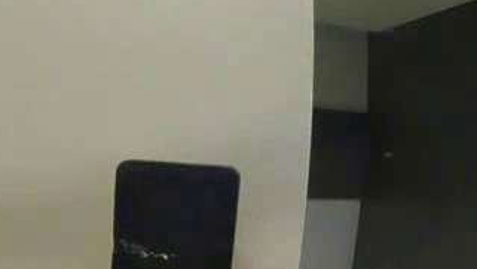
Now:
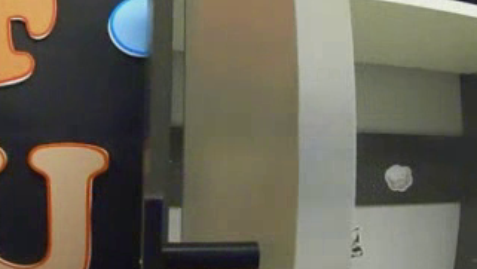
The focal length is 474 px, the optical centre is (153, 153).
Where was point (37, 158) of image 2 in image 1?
out of view
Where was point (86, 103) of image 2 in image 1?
out of view
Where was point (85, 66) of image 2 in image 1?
out of view
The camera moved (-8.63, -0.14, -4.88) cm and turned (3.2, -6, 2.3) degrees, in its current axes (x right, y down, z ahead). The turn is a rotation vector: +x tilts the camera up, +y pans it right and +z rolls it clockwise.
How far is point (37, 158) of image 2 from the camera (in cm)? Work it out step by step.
In image 1: out of view, so can't triangulate
Estimated depth: about 34.7 cm
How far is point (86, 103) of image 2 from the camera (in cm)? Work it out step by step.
In image 1: out of view, so can't triangulate
Estimated depth: about 35.2 cm
